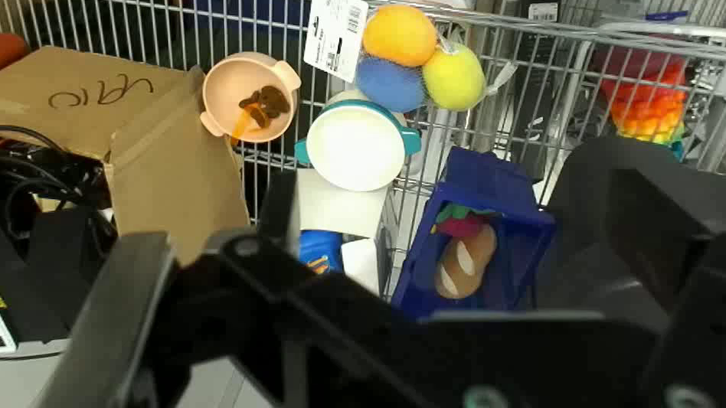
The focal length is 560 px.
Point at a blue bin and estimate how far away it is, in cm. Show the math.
Position in the image: (485, 184)
Edges: (421, 221), (534, 272)
Span in the image = sqrt((534 - 421)^2 + (272 - 221)^2) = 124 px
True span ≈ 13.5 cm
Depth = focal length * true span / span in the image = 560 * 13.5 / 124 = 61.0 cm
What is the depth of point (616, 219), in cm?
15.4
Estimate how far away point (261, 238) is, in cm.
11.8
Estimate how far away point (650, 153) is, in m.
0.550
